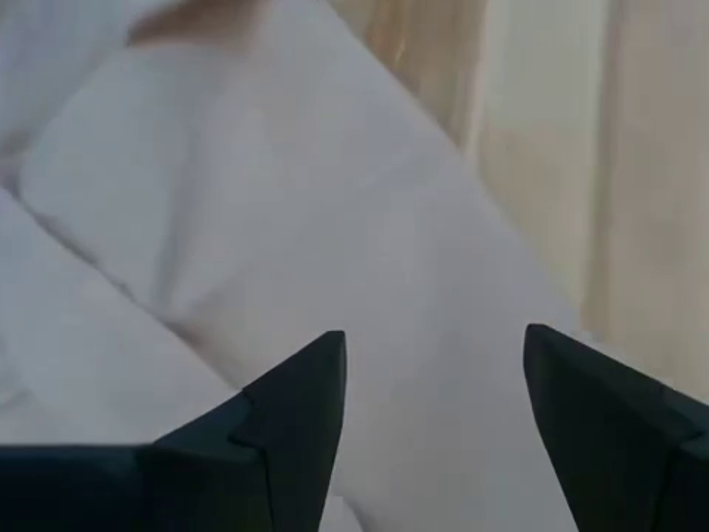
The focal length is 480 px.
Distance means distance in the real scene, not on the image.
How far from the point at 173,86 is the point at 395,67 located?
0.108 metres

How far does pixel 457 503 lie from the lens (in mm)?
148

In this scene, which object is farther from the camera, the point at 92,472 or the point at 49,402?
the point at 49,402

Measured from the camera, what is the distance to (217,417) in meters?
0.067

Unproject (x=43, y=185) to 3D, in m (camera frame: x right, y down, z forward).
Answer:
(-0.146, -0.038, 0.237)

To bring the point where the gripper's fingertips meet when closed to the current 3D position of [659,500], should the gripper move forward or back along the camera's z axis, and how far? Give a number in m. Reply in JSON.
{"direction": "back", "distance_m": 0.051}

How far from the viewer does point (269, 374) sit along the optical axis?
8.1 cm

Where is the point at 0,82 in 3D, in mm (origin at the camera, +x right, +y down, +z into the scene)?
(-187, -97, 268)

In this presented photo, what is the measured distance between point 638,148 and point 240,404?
0.552 ft

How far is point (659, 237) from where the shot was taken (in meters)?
0.156

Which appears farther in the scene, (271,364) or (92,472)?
(271,364)

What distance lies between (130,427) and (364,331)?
0.096 m

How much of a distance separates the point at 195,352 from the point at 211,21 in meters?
0.165

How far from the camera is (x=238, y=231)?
0.659 feet

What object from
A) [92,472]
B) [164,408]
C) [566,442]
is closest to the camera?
[92,472]

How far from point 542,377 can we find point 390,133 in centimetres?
13.2

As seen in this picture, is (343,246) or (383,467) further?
(343,246)

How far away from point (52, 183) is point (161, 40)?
8.8 cm

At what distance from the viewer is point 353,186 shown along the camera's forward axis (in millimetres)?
194

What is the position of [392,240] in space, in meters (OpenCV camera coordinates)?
(0.015, -0.010, 0.182)

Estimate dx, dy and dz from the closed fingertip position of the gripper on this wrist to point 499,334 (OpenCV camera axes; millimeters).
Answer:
(31, 3, 52)

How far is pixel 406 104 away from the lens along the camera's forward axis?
20.0 cm

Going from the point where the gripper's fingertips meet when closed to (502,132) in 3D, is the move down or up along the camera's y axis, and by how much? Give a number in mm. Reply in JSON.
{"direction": "up", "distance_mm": 73}

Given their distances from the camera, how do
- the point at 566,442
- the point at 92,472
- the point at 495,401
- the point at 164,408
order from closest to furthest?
the point at 92,472, the point at 566,442, the point at 495,401, the point at 164,408

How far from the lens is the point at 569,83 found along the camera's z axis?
183 mm

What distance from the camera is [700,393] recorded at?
0.455 ft

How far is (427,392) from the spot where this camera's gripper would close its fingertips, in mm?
58
